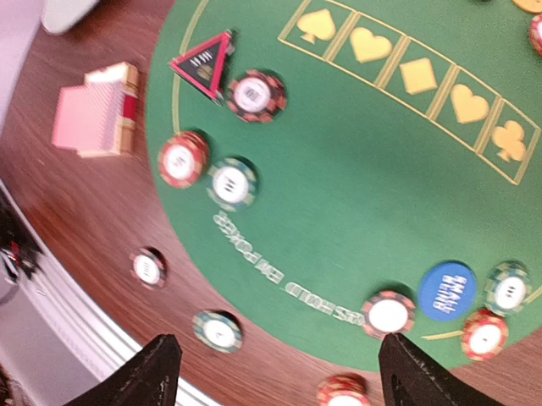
From the camera's view, a person staring at the blue button located at 446,293 hears 'look at the black red-edged triangular marker located at 200,67'. Which way do they turn, right or left?
(1) left
(2) right
=> (1) left
To grab the blue button located at 446,293, should the gripper head right or left in the camera's view?
(1) right
(2) left
=> (1) right
If the gripper slid straight sideways into the black red-edged triangular marker located at 200,67, which side of the black red-edged triangular marker located at 200,67, as the camera sees it, would take the hit, left or right?
(1) left
(2) right
=> (2) right
